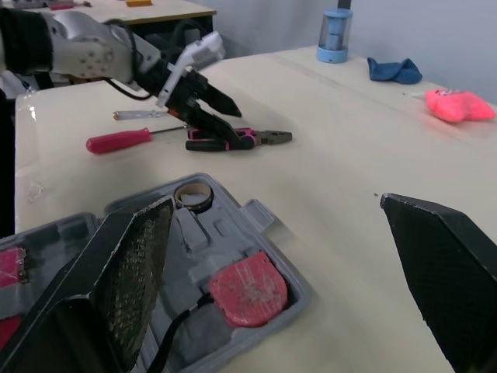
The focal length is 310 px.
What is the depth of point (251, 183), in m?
0.38
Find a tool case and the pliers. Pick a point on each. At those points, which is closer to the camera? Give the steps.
Tool case: at (225, 235), depth ≈ 29.5 cm
Pliers: at (203, 140), depth ≈ 42.2 cm
Compare the depths: 29.5 < 42.2
Closer: tool case
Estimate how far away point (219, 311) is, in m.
0.23
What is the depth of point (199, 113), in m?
0.40
